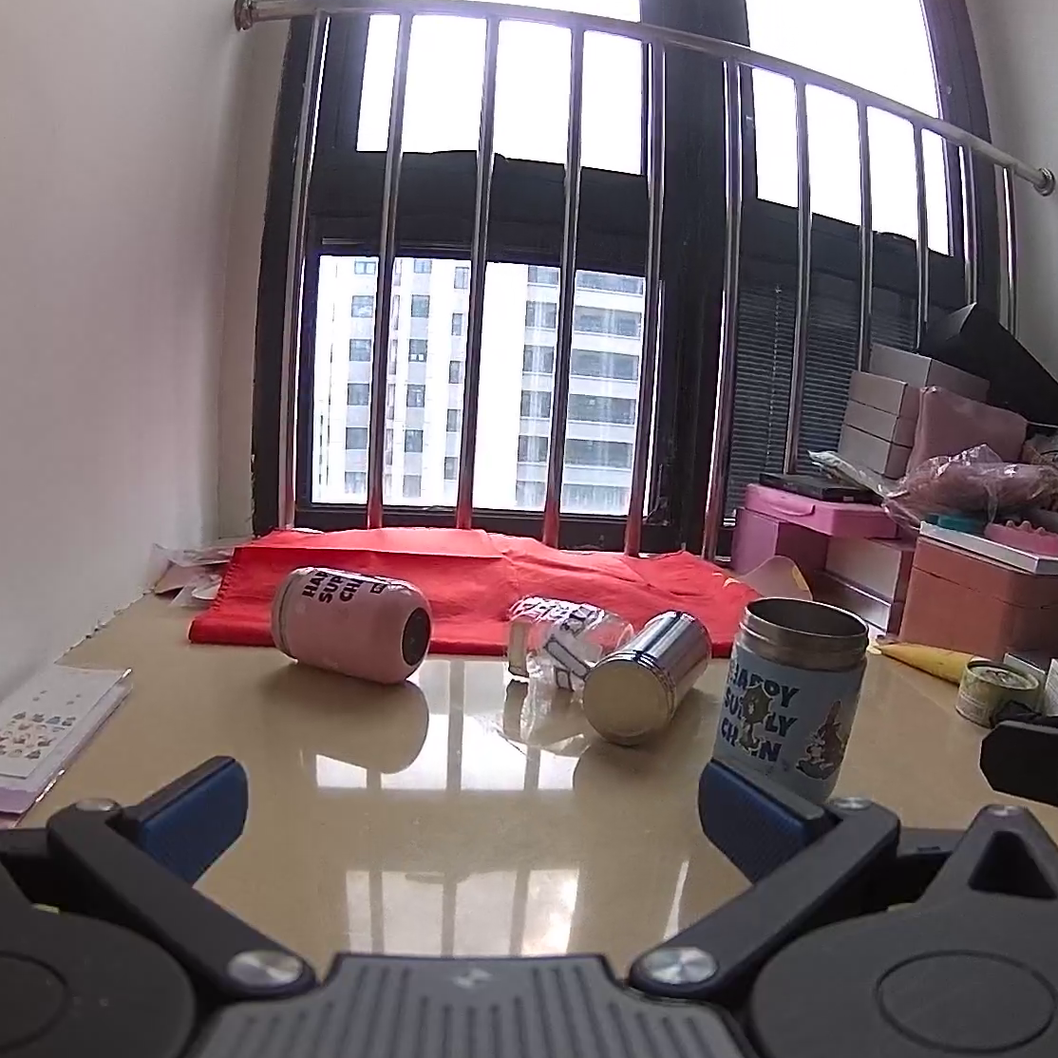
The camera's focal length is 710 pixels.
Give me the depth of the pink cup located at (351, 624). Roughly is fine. 52 cm
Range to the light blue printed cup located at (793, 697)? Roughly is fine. 35 cm
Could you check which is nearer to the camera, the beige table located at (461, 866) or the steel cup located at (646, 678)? the beige table
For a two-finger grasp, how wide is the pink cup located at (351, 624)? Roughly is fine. 8 cm
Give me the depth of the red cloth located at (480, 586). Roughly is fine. 75 cm
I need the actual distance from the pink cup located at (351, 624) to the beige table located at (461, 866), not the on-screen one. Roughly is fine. 24 cm
